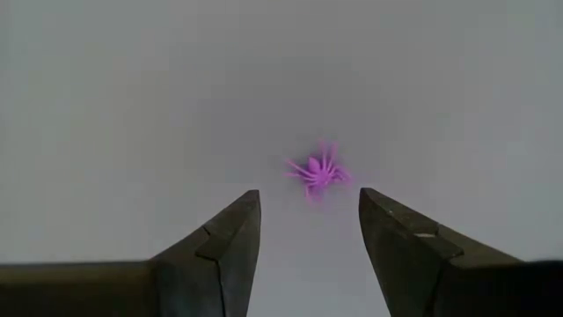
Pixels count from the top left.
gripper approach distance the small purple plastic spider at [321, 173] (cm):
3.8
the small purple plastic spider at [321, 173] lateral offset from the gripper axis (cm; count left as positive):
-1.0
